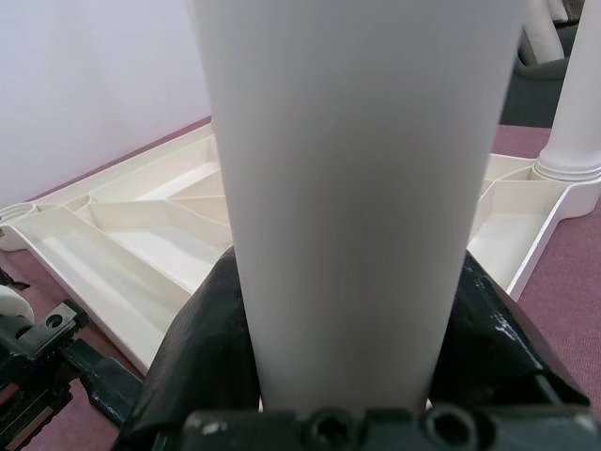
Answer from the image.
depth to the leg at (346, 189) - 5.8 centimetres.
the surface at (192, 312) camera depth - 6.1 centimetres.
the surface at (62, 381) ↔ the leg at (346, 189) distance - 15.6 centimetres.
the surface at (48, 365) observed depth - 14.3 centimetres.
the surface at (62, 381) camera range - 15.0 centimetres.
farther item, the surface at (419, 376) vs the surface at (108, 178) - The surface at (108, 178).
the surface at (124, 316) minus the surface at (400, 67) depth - 23.5 centimetres.
